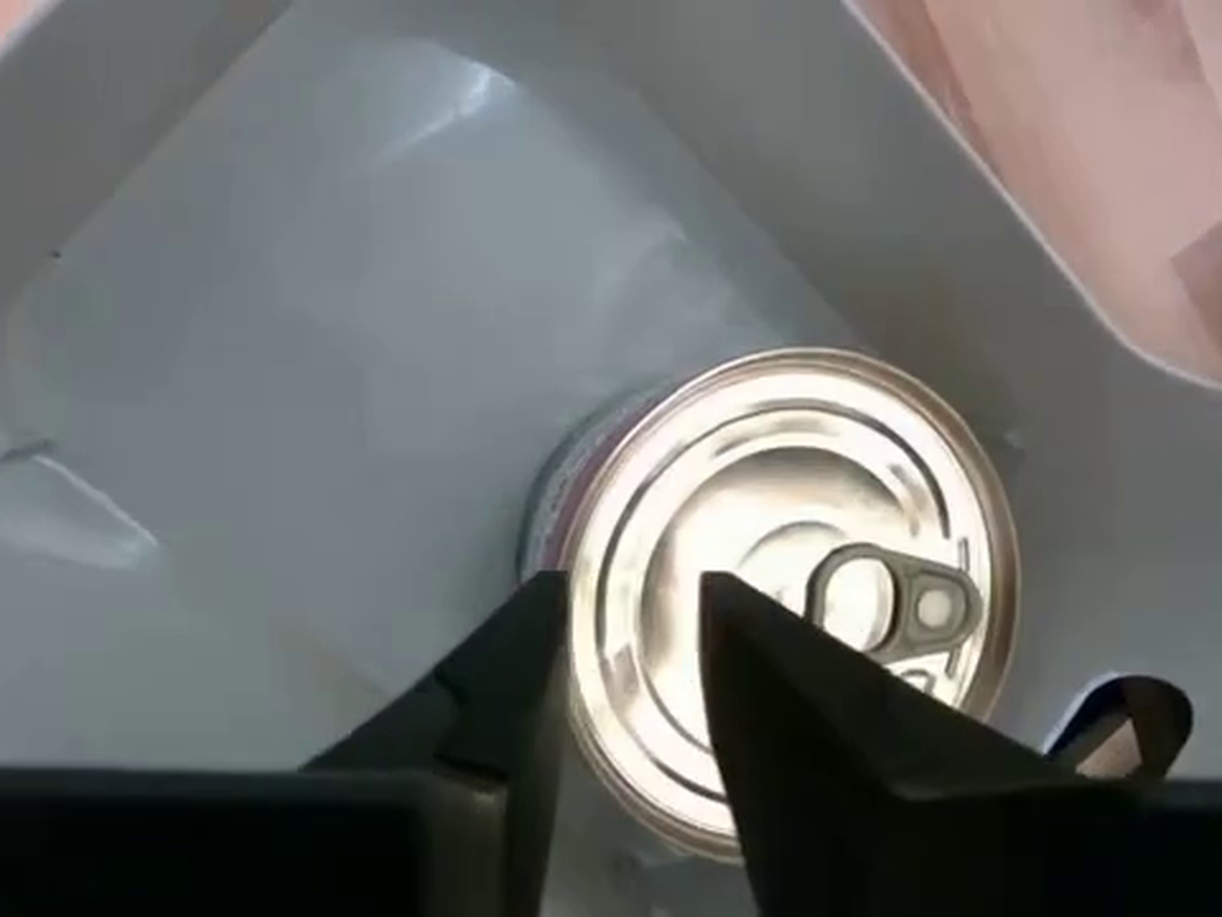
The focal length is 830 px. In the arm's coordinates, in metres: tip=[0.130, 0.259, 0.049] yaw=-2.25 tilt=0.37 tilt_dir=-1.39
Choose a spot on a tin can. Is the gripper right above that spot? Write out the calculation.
Tin can: pixel (762, 467)
Going straight down, the gripper lands at: (632, 599)
Gap right in the image ≈ 0.020 m
Gap up in the image ≈ 0.017 m
Image right, in the arm's axes = (cos(yaw), sin(yaw)) = (cos(-2.25), sin(-2.25)) = (-0.628, -0.778)
Image up, in the arm's axes = (-sin(yaw), cos(yaw)) = (0.778, -0.628)
Move = gap right * image right + gap up * image up = 0.020 * (-0.628, -0.778) + 0.017 * (0.778, -0.628) = (0.001, -0.026) m
Target = tip + move = (0.130, 0.259) + (0.001, -0.026) = (0.131, 0.233) m
Distance to move = sqrt(0.001^2 + (-0.026)^2) = 0.026 m
Lined up (within 0.02 m)? 0.026 >= 0.02, so no
